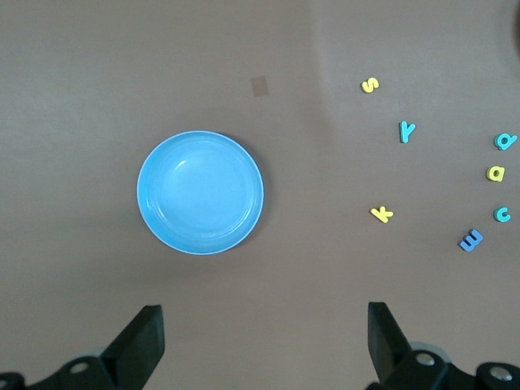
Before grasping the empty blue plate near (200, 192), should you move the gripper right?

No.

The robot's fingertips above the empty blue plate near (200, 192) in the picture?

No.

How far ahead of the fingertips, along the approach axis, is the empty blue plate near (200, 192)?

15.9 inches.

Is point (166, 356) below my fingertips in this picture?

Yes.

